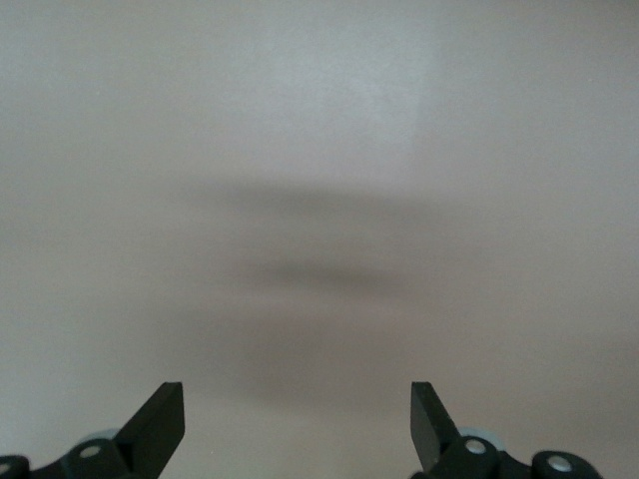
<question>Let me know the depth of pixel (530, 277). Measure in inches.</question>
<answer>~19.6 inches</answer>
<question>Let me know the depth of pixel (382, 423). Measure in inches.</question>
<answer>~22.3 inches</answer>
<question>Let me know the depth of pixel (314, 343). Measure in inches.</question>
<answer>~21.1 inches</answer>
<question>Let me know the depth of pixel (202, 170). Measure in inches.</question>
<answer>~18.9 inches</answer>
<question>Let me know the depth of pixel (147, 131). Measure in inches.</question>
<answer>~18.5 inches</answer>
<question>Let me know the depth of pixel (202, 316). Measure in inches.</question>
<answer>~21.0 inches</answer>
